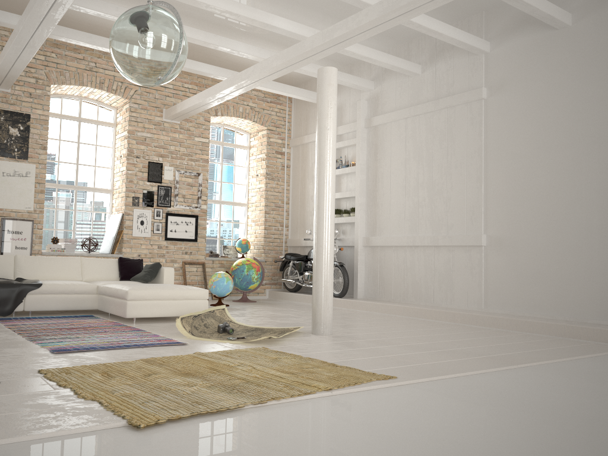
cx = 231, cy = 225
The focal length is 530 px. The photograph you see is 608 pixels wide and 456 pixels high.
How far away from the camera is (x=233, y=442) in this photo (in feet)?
8.05

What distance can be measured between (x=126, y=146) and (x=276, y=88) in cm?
306

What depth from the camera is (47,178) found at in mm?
9718

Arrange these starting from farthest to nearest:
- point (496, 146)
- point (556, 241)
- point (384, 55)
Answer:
point (384, 55)
point (496, 146)
point (556, 241)

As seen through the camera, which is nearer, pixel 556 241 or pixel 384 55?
pixel 556 241

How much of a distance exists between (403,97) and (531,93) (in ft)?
7.47

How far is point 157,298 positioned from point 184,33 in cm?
395

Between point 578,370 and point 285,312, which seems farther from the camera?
point 285,312

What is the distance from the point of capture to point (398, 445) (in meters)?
2.50

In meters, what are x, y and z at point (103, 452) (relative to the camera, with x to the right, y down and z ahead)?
(-0.55, 0.98, 2.28)

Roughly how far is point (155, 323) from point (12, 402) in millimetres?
3639

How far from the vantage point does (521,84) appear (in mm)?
7627

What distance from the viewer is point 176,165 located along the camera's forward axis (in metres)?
10.4

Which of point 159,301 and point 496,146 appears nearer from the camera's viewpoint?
point 159,301

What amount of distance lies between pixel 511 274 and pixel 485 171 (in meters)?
1.58

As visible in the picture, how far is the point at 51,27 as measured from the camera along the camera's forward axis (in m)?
6.25

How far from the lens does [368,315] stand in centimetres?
846

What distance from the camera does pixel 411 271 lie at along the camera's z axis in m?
9.01

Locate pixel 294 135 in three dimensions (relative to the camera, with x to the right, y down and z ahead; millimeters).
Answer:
(1434, -2029, 11907)

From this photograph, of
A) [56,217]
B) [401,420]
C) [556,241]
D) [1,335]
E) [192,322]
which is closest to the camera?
[401,420]

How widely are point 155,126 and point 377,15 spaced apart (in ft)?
17.7

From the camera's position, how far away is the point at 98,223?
33.5ft

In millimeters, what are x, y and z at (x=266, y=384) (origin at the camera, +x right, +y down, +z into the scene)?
(238, 1055, 3507)
